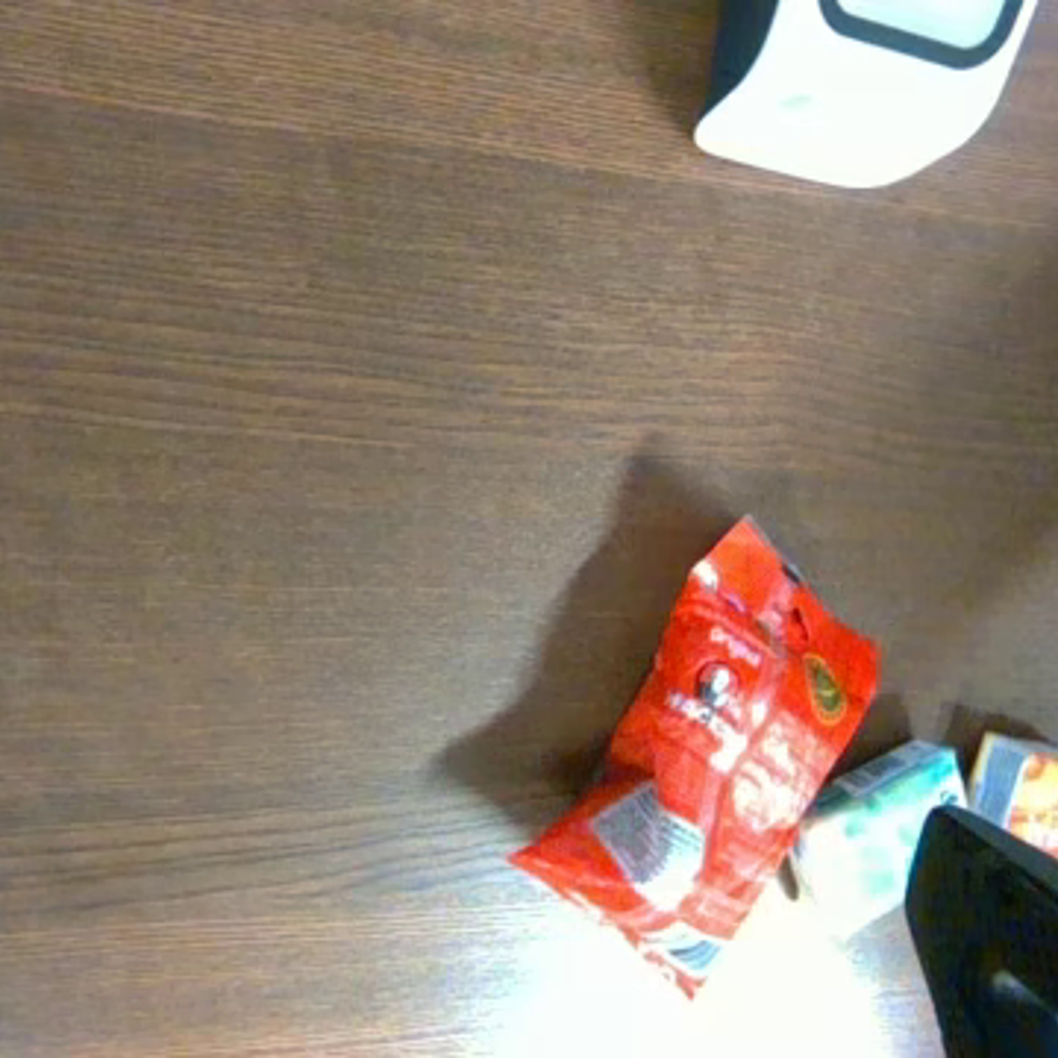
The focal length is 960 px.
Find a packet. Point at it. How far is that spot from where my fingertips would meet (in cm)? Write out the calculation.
Where the fingertips would meet: at (442, 869), depth ≈ 9.5 cm
Packet: at (665, 850), depth ≈ 33.9 cm
Forward = object depth − fingertip depth = 33.9 − 9.5 = 24.4 cm
Right of the fingertips ≈ 7.7 cm
Down from the fingertips ≈ 8.0 cm
Straight-line distance = √(forward² + right² + down²) = √(24.4² + 7.7² + 8.0²) = 26.8 cm
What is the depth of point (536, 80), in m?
0.345
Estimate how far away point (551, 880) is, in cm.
33.9
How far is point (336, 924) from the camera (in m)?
0.360
